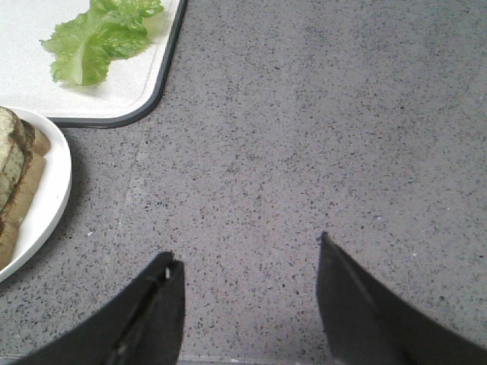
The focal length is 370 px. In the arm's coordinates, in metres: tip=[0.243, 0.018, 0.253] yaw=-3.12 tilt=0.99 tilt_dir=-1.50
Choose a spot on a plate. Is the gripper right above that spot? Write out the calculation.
Plate: at (48, 205)
Going straight down, the gripper lands at: (269, 364)
Offset right in the picture ≈ -0.170 m
Offset up in the picture ≈ 0.117 m
Picture right, in the arm's axes = (cos(yaw), sin(yaw)) = (cos(-3.12), sin(-3.12)) = (-1.000, -0.022)
Picture up, in the arm's axes = (-sin(yaw), cos(yaw)) = (0.022, -1.000)
Move = offset right * picture right + offset up * picture up = -0.170 * (-1.000, -0.022) + 0.117 * (0.022, -1.000) = (0.173, -0.113) m
New position = tip + move = (0.243, 0.018) + (0.173, -0.113) = (0.416, -0.095) m
Distance to move = sqrt(0.173^2 + (-0.113)^2) = 0.207 m
Lined up (within 0.02 m)? 0.207 >= 0.02, so no
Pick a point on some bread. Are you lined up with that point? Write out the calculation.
Bread: at (24, 146)
Going straight down, the gripper lands at: (269, 364)
Offset right in the picture ≈ -0.192 m
Offset up in the picture ≈ 0.162 m
Picture right, in the arm's axes = (cos(yaw), sin(yaw)) = (cos(-3.12), sin(-3.12)) = (-1.000, -0.022)
Picture up, in the arm's axes = (-sin(yaw), cos(yaw)) = (0.022, -1.000)
Move = offset right * picture right + offset up * picture up = -0.192 * (-1.000, -0.022) + 0.162 * (0.022, -1.000) = (0.196, -0.158) m
New position = tip + move = (0.243, 0.018) + (0.196, -0.158) = (0.439, -0.140) m
Distance to move = sqrt(0.196^2 + (-0.158)^2) = 0.252 m
Lined up (within 0.02 m)? 0.252 >= 0.02, so no
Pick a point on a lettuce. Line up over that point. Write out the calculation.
Lettuce: at (107, 33)
Going straight down, the gripper lands at: (269, 364)
Offset right in the picture ≈ -0.152 m
Offset up in the picture ≈ 0.314 m
Picture right, in the arm's axes = (cos(yaw), sin(yaw)) = (cos(-3.12), sin(-3.12)) = (-1.000, -0.022)
Picture up, in the arm's axes = (-sin(yaw), cos(yaw)) = (0.022, -1.000)
Move = offset right * picture right + offset up * picture up = -0.152 * (-1.000, -0.022) + 0.314 * (0.022, -1.000) = (0.159, -0.311) m
New position = tip + move = (0.243, 0.018) + (0.159, -0.311) = (0.402, -0.293) m
Distance to move = sqrt(0.159^2 + (-0.311)^2) = 0.349 m
Lined up before the move (within 0.02 m)? 0.349 >= 0.02, so no
